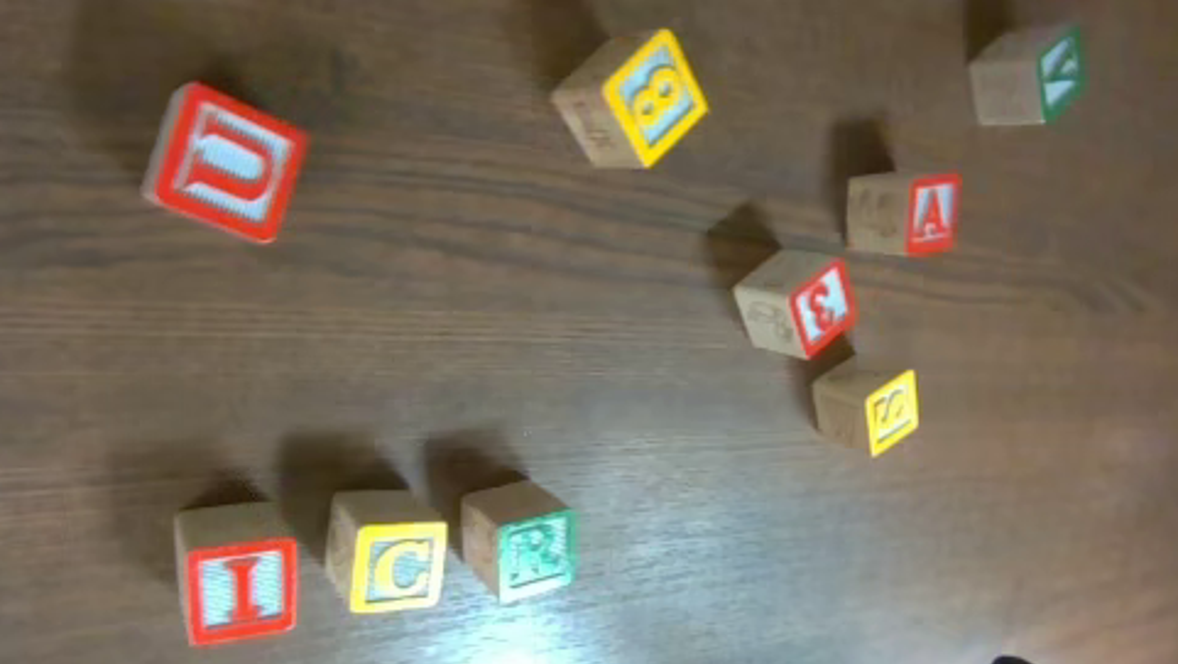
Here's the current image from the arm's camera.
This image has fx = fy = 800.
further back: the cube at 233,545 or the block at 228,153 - The cube
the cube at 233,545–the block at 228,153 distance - 10.6 centimetres
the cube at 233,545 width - 3.2 centimetres
